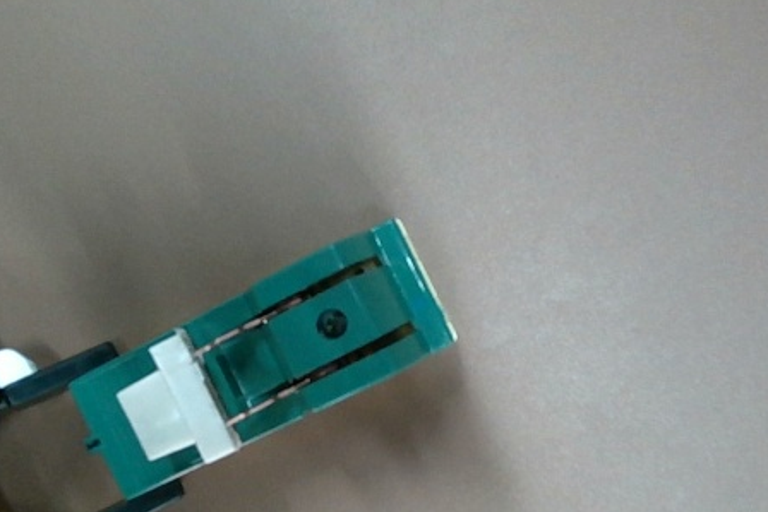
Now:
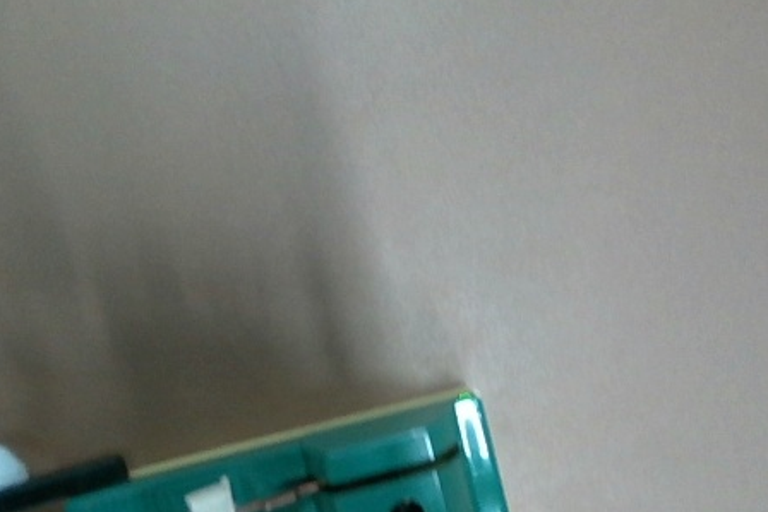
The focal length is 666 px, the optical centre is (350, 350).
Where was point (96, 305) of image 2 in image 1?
[69, 225]
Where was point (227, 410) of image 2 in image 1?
[195, 289]
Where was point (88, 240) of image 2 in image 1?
[50, 171]
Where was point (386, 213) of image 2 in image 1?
[291, 82]
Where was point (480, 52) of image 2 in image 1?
out of view
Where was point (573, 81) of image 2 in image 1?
out of view
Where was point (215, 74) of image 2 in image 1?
out of view
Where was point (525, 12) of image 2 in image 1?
out of view
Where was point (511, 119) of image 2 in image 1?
out of view
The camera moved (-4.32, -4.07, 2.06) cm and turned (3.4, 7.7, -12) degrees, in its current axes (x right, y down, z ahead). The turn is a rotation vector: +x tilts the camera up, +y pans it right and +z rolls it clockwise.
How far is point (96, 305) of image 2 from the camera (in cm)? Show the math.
Match in image 1: (69, 225)
Lens distortion: small
Corrected for the turn = (69, 225) rotated by (-3.4, -7.7, 12) degrees = (-8, 190)
Parallax in y = 190 - 305 = -115 px
Pixels from centre = 190 - 350 = -160 px
Depth = (focal length × move down - pixels from centre × move ahead) / parallax = (666 × (-4.07) - (-160) × 2.06) / (-115) = (-2710.62 - (-329.6)) / (-115) = -2381.02 / (-115) = 20.7 cm
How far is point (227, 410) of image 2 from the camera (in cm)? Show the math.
Match in image 1: (195, 289)
Lens distortion: small
Corrected for the turn = (195, 289) rotated by (-3.4, -7.7, 12) degrees = (112, 285)
Parallax in y = 285 - 410 = -125 px
Pixels from centre = 285 - 350 = -65 px
Depth = (focal length × move down - pixels from centre × move ahead) / parallax = (666 × (-4.07) - (-65) × 2.06) / (-125) = (-2710.62 - (-133.9)) / (-125) = -2576.72 / (-125) = 20.6 cm
